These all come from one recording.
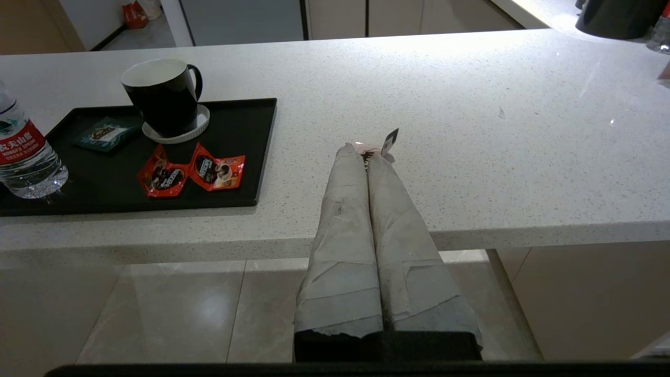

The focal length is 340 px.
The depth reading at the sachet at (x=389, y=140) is 44.0 centimeters.
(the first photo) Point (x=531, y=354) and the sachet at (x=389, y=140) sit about 105.5 centimeters from each other.
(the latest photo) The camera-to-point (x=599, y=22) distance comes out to 74.3 centimeters.
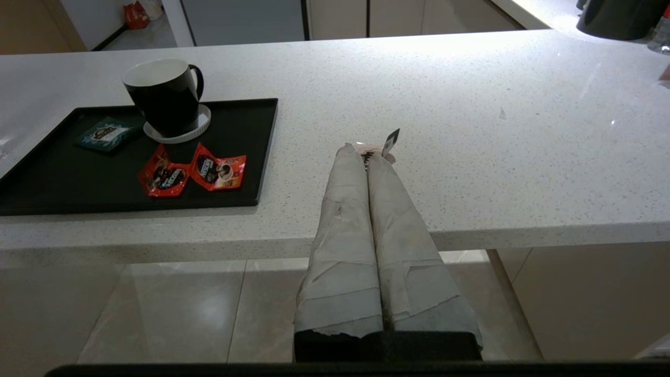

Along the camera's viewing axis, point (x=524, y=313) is 118.8 centimeters out.
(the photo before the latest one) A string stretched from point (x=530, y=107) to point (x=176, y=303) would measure 130.5 centimeters.
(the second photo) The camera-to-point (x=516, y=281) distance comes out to 119.0 centimeters.
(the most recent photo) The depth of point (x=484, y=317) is 118.9 centimeters.
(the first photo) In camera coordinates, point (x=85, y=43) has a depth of 311.2 centimeters.
